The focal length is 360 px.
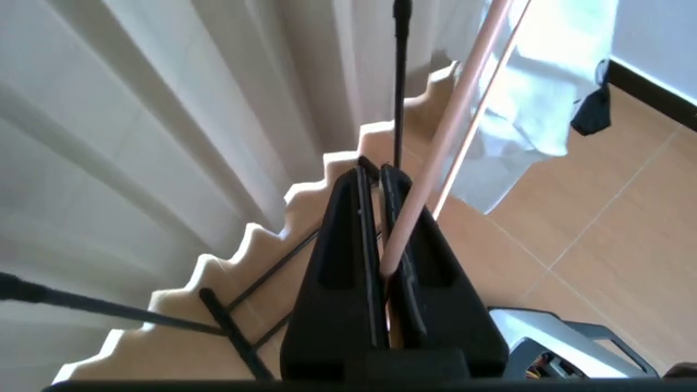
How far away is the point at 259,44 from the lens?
73.6 centimetres

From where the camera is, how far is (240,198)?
104.7 cm

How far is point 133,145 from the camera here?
713 mm

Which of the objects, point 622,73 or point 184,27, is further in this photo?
point 622,73

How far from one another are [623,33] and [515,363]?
1313mm

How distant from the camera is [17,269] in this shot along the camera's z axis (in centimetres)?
72.9

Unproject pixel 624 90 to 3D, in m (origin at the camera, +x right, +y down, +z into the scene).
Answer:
(1.135, -0.430, 1.441)

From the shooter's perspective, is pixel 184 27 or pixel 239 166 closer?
pixel 184 27

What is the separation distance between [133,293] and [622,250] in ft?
5.170

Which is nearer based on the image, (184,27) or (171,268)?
(184,27)

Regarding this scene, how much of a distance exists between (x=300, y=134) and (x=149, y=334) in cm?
89.4

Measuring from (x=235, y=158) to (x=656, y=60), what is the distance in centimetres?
155.7

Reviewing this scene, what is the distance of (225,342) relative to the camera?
1191 mm

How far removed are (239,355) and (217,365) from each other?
8.1cm

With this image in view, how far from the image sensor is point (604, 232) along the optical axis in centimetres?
119.4

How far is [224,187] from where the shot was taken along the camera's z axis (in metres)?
0.999

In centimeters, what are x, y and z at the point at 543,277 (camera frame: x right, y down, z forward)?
(64.6, 26.6, 115.7)

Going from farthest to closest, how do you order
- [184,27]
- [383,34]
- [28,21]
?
[383,34] → [184,27] → [28,21]

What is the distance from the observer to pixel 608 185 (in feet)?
4.154

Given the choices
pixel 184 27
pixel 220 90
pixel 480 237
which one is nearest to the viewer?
pixel 184 27

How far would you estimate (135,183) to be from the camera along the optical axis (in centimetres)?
76.6

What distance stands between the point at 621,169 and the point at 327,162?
108.4cm

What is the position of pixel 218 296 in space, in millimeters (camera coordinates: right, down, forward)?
(-452, 354, 1242)
